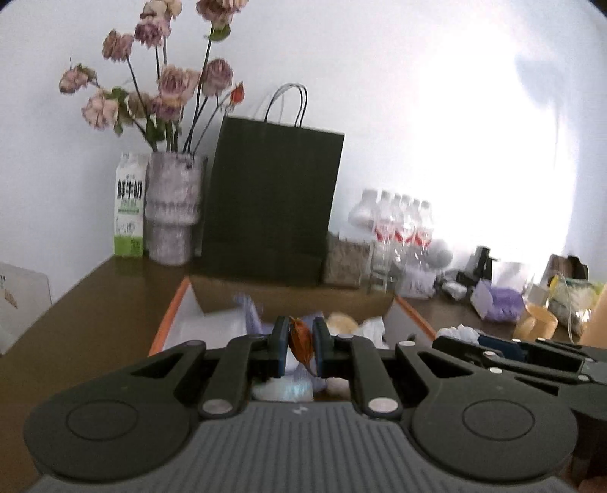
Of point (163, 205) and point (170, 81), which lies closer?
point (170, 81)

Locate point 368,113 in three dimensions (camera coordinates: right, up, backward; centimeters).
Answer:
(16.7, 34.9, -63.2)

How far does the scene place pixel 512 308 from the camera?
0.56 m

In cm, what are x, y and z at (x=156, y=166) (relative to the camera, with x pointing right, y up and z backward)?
(-29.4, 17.8, -50.4)

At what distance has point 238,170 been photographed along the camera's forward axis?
0.54 meters

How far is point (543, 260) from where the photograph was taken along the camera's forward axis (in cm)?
86.8

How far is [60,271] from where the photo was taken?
64.1 cm

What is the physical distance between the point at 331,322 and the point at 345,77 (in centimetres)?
57.9

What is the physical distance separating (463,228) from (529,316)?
384 mm

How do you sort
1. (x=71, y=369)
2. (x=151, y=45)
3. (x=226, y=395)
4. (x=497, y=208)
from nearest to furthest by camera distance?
(x=226, y=395)
(x=71, y=369)
(x=151, y=45)
(x=497, y=208)

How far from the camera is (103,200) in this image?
608 mm

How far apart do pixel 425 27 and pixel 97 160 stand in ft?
3.21

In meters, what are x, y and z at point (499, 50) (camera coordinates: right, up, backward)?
(0.666, 0.686, -0.585)

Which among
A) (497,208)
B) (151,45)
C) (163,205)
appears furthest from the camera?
(497,208)

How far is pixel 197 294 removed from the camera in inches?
15.34

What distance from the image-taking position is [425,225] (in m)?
0.71

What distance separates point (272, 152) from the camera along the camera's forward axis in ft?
1.77

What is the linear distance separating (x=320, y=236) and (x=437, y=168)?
0.41 meters

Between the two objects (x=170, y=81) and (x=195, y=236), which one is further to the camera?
(x=195, y=236)

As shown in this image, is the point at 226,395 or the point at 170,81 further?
the point at 170,81

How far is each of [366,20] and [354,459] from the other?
2.752ft

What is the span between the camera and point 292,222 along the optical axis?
1.894 ft

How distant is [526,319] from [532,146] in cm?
68.5
